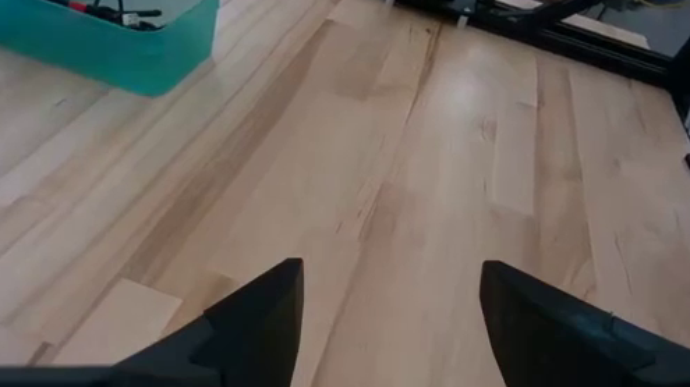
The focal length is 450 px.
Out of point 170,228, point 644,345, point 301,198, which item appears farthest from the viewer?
point 301,198

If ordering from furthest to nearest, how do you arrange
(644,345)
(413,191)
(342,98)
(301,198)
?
(342,98) > (413,191) > (301,198) > (644,345)

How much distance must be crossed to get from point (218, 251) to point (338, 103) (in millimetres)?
212

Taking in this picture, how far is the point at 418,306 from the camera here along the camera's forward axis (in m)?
0.310

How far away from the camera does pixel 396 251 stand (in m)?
0.340

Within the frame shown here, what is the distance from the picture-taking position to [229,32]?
0.516m

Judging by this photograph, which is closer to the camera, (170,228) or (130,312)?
(130,312)

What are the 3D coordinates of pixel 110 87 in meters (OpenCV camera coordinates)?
(-0.210, -0.096, 0.412)

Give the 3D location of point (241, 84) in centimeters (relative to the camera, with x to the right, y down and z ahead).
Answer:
(-10.1, -10.8, 45.1)

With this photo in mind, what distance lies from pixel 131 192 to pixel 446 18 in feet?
1.668

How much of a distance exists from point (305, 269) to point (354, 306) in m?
0.043

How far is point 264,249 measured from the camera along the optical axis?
31.9cm

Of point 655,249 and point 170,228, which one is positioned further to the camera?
point 655,249

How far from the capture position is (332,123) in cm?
43.4

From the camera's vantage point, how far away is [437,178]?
0.407 meters

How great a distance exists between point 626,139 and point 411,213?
32.1 centimetres

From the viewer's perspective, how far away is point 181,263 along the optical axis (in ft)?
0.982

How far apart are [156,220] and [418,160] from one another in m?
0.230

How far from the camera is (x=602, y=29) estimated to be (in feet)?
2.386

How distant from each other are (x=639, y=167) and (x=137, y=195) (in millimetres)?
497

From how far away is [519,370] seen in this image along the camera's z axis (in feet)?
0.279

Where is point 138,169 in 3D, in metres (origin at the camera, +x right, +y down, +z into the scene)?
(-0.158, -0.019, 0.350)

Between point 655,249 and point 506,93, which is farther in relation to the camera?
point 506,93
